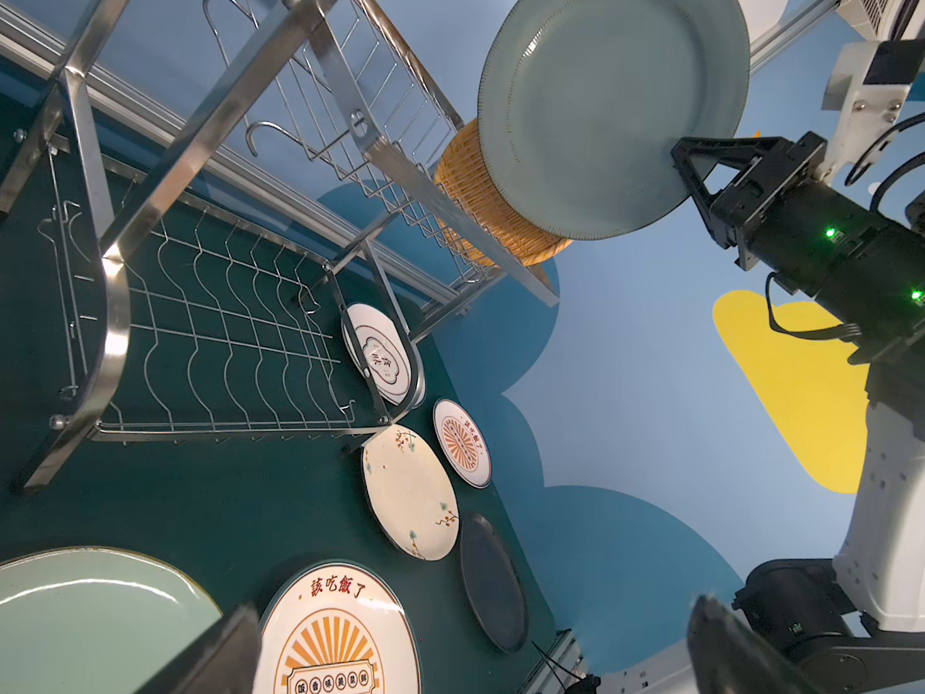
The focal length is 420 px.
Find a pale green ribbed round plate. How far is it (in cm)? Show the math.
Position in the image: (611, 93)
Opposite edges: (479, 97), (746, 97)
Span in the image = 746 − 479 = 267 px
True span ≈ 21.1 cm
Distance from the camera = focal length × true span ÷ span in the image = 420 × 21.1 ÷ 267 = 33.2 cm
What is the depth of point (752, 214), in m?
0.280
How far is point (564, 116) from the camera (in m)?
0.368
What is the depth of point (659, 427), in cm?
78.7
